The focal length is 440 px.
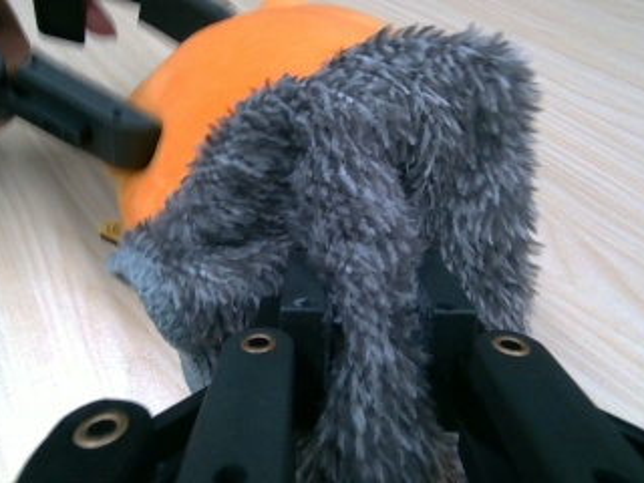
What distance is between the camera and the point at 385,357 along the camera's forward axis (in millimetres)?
75

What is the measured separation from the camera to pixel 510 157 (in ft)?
0.31

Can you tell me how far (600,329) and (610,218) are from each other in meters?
0.07

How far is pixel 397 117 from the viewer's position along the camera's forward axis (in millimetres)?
90

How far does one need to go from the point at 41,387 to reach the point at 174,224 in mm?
109

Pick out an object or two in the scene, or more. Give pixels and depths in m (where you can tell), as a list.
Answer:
- grey cloth (373, 182): 0.086 m
- orange toy (232, 61)

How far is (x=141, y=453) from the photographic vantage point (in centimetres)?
5.3

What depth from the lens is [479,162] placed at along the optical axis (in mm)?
96

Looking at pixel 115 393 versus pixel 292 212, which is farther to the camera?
pixel 115 393

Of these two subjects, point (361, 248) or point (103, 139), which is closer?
point (361, 248)

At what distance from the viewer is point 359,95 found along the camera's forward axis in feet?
0.29

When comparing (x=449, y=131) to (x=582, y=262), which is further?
(x=582, y=262)

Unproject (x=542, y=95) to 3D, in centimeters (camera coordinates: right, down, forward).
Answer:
(13.9, -9.2, 27.6)

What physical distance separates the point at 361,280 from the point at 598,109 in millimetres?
263

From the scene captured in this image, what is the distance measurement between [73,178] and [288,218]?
0.609ft

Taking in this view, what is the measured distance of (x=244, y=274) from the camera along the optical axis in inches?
3.67

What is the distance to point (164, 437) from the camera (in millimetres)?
62

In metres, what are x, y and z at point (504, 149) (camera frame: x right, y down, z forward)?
(0.039, -0.020, 0.095)
